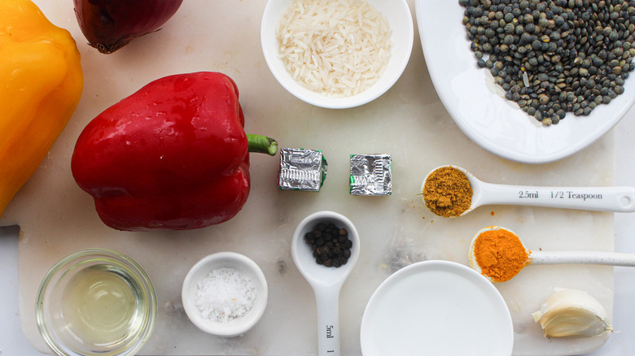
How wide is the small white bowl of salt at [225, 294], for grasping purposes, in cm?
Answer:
Something like 4.6 cm.
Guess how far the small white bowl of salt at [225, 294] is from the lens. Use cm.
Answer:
34.6 cm.
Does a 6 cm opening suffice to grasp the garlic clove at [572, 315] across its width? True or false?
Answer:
True.
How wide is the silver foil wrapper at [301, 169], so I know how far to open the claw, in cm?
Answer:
2.5 cm or so.
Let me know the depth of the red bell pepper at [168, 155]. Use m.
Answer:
Roughly 0.316 m.
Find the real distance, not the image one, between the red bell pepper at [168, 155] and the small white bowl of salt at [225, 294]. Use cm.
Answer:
I'd say 8.2 cm.
